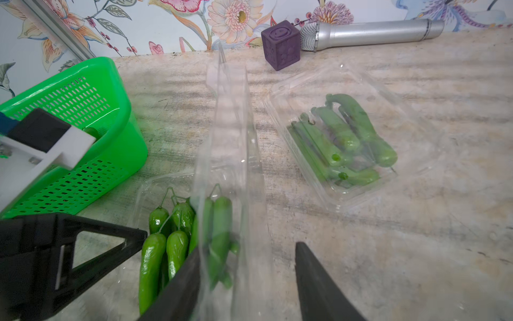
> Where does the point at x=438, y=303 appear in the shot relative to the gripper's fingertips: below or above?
below
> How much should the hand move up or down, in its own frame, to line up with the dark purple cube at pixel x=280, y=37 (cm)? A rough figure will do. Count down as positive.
-12
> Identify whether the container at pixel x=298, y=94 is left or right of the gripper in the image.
right
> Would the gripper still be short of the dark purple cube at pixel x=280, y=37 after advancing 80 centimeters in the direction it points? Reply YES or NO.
NO
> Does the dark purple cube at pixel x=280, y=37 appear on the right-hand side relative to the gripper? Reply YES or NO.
YES
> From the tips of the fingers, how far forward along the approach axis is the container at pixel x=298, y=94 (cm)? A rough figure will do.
28
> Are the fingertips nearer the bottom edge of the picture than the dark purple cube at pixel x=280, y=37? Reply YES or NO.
YES
